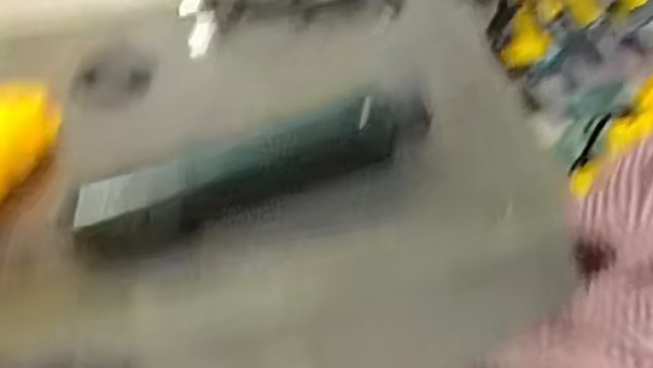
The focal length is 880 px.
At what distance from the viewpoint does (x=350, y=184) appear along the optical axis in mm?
511

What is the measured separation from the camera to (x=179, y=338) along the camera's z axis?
424mm

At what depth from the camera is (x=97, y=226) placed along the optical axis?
467 mm

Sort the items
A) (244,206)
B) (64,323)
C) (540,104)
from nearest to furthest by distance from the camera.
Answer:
(64,323)
(244,206)
(540,104)

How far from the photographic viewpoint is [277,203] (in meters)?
0.493

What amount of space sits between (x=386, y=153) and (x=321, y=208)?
0.054 m

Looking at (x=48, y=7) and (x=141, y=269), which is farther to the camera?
(x=48, y=7)

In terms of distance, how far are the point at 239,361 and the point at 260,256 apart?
6.6cm

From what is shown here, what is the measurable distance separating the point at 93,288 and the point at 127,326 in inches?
1.20

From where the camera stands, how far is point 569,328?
0.287 m

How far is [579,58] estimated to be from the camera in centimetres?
190.1

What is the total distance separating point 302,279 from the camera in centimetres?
44.9

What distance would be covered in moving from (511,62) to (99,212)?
145.4cm

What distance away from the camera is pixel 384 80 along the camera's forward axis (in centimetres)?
75.7

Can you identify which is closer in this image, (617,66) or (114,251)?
(114,251)

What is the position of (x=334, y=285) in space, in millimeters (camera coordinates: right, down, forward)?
(4, 51, 445)

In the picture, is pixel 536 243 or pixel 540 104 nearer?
pixel 536 243

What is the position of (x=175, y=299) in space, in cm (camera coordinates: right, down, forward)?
(-7.6, 5.9, 44.5)

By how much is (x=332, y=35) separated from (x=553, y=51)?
50.41 inches

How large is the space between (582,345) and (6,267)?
0.981ft

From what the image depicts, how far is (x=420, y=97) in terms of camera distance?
0.518 meters

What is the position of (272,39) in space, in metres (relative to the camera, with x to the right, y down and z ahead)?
(-0.041, -0.108, 0.657)

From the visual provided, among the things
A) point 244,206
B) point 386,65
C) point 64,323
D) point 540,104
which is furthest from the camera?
point 540,104
